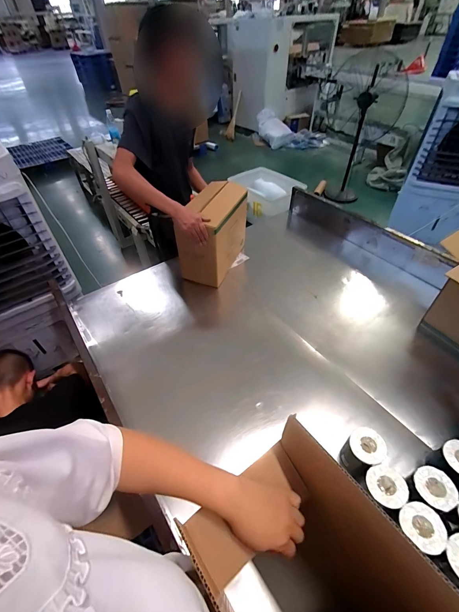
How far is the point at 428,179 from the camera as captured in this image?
82.73 inches

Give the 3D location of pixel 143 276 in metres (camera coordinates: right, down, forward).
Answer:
(-0.426, -0.144, 1.387)

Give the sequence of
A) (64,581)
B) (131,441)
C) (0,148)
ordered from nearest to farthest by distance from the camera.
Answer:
1. (64,581)
2. (131,441)
3. (0,148)

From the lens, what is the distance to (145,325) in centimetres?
122.7

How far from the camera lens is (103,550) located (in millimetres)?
247

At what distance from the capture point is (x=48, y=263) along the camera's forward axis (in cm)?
131.7

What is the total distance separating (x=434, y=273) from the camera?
1.21 meters

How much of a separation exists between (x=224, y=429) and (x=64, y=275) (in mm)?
1110

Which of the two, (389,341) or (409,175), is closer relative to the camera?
(389,341)

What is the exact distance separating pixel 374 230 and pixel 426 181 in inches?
44.87

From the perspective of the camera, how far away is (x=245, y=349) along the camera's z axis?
1.07 metres

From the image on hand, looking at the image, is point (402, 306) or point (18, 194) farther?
point (402, 306)

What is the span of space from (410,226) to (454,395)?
5.858ft

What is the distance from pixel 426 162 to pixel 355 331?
5.469 ft

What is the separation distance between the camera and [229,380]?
100.6 centimetres

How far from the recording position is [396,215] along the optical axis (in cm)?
236.2

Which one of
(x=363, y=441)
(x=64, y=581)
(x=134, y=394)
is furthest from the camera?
(x=134, y=394)

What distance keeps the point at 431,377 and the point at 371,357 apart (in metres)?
0.20

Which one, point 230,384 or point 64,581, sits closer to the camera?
point 64,581

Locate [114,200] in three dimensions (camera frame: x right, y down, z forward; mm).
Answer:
(-953, -865, 2319)

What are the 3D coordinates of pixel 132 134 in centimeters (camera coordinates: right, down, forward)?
(-36.5, -63.7, 105.6)

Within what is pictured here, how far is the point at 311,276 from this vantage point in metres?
1.35

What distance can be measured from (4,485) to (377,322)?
1.26 meters
